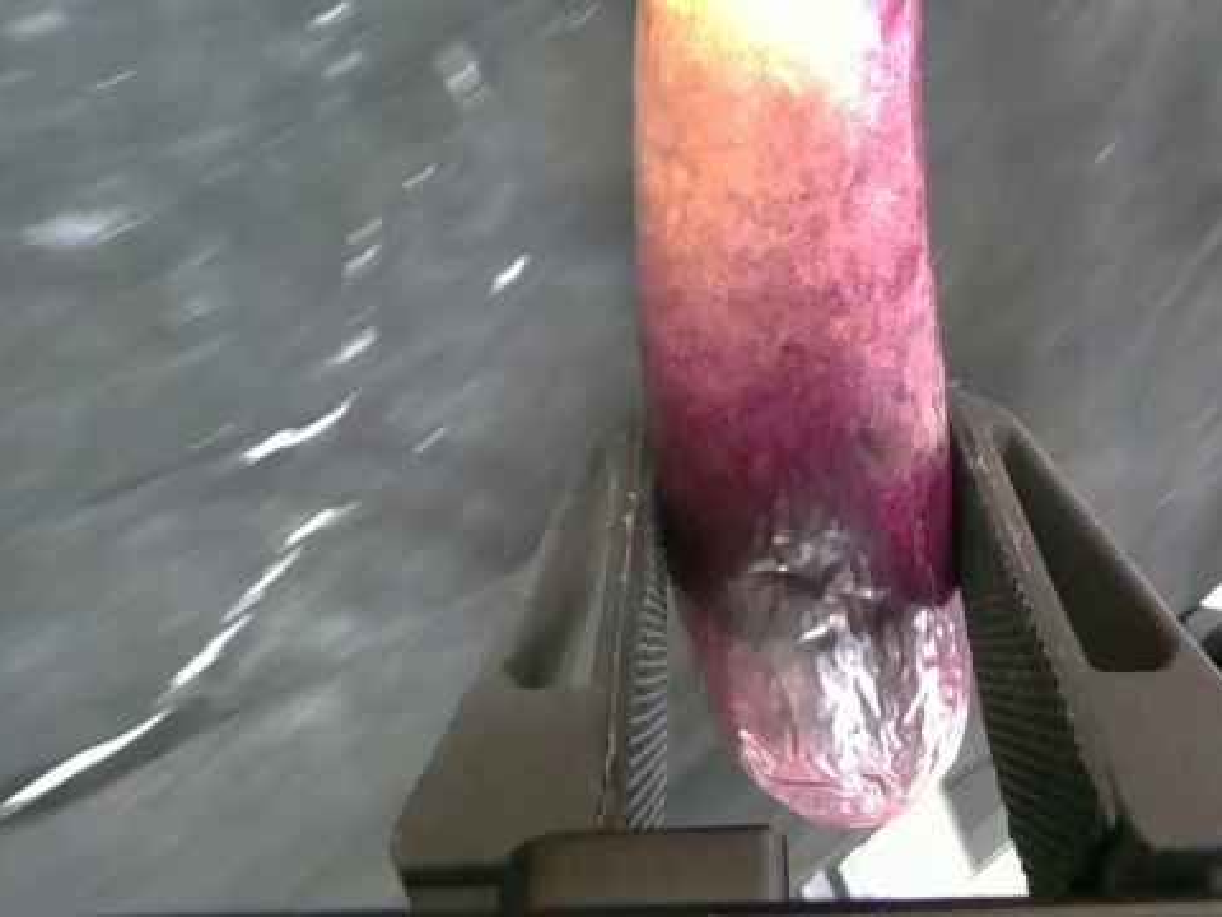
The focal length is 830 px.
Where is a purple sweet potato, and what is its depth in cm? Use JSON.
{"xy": [795, 383], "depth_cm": 8.6}
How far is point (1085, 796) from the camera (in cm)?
6.8
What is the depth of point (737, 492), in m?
0.093
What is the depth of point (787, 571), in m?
0.096
